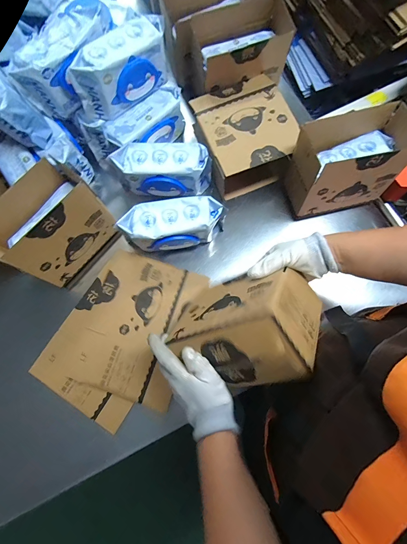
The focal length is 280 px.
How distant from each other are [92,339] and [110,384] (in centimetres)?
9.6

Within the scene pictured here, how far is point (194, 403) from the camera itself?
1.241ft

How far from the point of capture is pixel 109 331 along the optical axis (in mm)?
575

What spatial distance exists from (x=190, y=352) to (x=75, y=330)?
0.309m

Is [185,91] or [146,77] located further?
[185,91]

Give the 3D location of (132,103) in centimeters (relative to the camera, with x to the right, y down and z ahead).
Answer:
(-15.2, -35.7, 59.4)

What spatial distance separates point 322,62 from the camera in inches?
30.43

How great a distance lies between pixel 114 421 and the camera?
1.776 ft

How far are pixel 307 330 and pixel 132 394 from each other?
35.6cm

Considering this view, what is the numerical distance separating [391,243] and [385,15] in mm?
550

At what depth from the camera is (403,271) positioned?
379 mm

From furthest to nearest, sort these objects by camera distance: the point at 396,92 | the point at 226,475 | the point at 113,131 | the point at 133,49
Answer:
the point at 396,92 → the point at 113,131 → the point at 133,49 → the point at 226,475

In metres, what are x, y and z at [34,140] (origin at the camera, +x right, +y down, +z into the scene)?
(-0.338, -0.261, 0.559)

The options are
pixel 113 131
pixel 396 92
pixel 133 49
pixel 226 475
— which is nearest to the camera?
pixel 226 475

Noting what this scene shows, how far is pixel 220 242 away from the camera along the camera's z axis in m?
0.632

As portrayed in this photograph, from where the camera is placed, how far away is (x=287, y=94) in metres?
0.698

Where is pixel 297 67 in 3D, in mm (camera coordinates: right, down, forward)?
(271, -589, 808)

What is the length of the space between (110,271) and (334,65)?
78.2cm

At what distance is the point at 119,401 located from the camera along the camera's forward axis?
552mm

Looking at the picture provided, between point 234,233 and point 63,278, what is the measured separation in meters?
0.379

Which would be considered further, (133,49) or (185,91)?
(185,91)

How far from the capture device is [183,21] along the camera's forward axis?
574 mm

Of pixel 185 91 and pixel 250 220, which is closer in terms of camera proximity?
pixel 250 220
